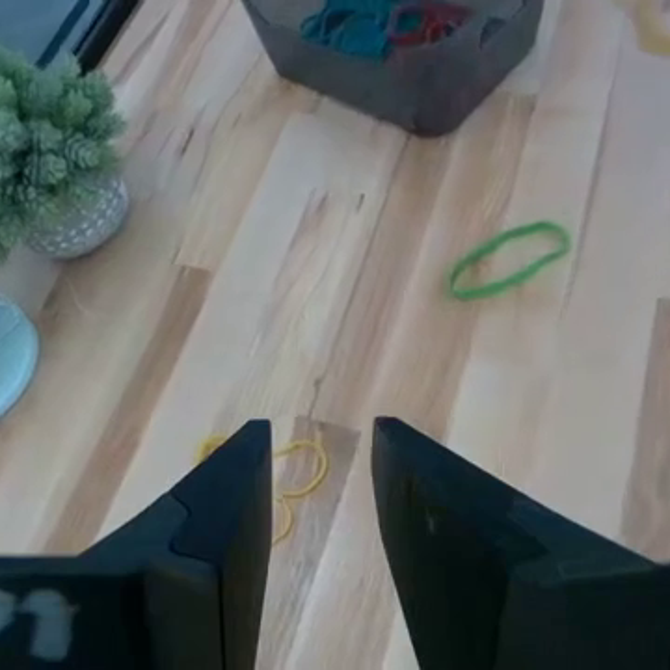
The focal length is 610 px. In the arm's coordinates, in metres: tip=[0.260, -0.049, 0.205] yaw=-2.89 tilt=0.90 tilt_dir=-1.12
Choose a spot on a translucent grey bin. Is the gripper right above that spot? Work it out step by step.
Translucent grey bin: at (419, 90)
Going straight down, the gripper lands at: (405, 598)
Error right in the picture ≈ 0.046 m
Error up in the picture ≈ 0.297 m
Picture right, in the arm's axes = (cos(yaw), sin(yaw)) = (cos(-2.89), sin(-2.89)) = (-0.969, -0.249)
Picture up, in the arm's axes = (-sin(yaw), cos(yaw)) = (0.249, -0.969)
Move = error right × picture right + error up × picture up = 0.046 × (-0.969, -0.249) + 0.297 × (0.249, -0.969) = (0.029, -0.299) m
Target = tip + move = (0.260, -0.049) + (0.029, -0.299) = (0.289, -0.348) m
Distance to move = √(0.029² + (-0.299)²) = 0.300 m
Lined up (within 0.02 m)? 0.300 ≥ 0.02, so no
